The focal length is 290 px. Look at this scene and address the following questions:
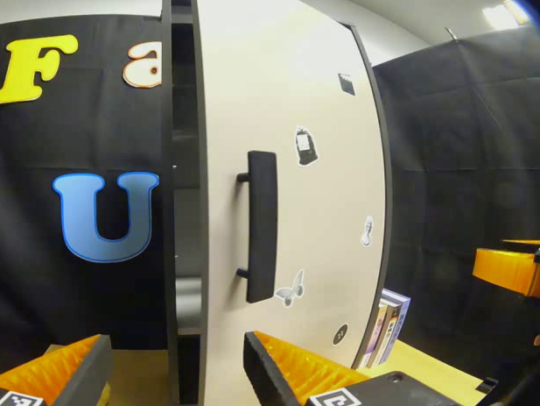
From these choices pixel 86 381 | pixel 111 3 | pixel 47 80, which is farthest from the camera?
pixel 111 3

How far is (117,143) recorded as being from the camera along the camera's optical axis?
699 millimetres

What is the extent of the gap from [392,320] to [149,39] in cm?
123.3

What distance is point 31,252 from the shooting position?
55.7 cm

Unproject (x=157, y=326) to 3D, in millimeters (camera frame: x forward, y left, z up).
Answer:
(735, 316, -439)

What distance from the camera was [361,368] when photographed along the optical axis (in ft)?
2.08

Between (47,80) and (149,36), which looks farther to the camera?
(149,36)

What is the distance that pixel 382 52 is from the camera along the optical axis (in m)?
1.32

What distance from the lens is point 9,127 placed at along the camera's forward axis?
518mm

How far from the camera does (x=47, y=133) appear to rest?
1.927 ft

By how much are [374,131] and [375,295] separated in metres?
0.31

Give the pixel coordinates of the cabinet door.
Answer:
(290, 184)

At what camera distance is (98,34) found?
679mm

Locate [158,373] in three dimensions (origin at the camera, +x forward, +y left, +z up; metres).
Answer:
(0.578, 0.250, -0.522)

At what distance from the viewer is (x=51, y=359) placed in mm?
82

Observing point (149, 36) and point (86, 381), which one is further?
point (149, 36)

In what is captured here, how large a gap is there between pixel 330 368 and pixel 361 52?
558mm

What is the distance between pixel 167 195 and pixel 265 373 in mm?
293
